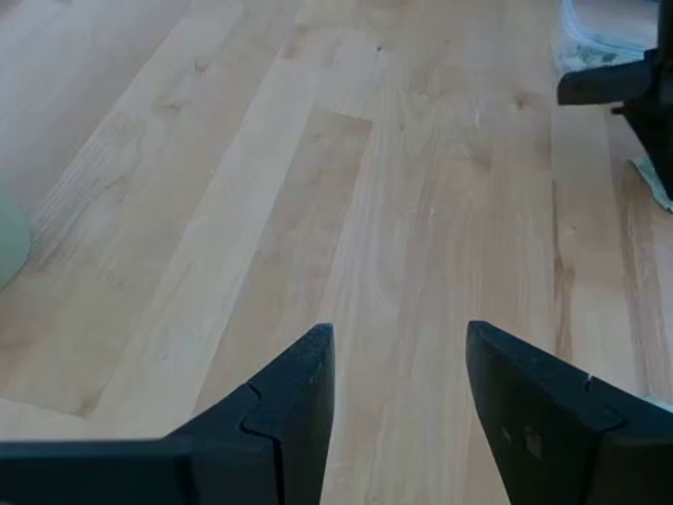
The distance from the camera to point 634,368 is 26.4 cm.
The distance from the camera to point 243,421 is 6.2 cm.
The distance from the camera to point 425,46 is 42.4 cm.
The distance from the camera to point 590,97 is 28.4 cm.
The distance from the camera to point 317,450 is 8.2 cm.
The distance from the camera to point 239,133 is 34.8 cm.
